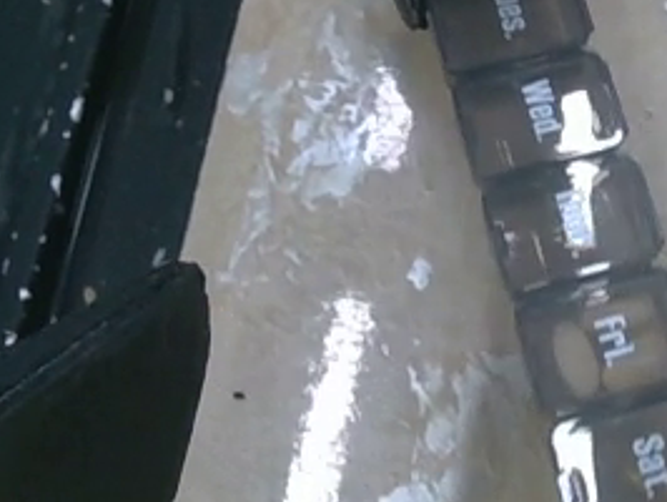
Find the depth of the surface at [94, 156].
31.9 cm

I want to know how far the surface at [241, 493] is from the surface at [201, 64].
13.1 cm

What's the depth of the surface at [633, 247] in this frame?
22.4 cm

So how far away from us is the surface at [241, 493] in this picture?
28.5 cm

Which is the far one, the surface at [21, 470] or the surface at [500, 405]?
the surface at [500, 405]

